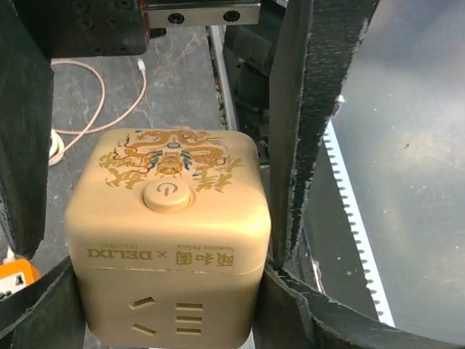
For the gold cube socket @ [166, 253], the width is 5.3 cm.
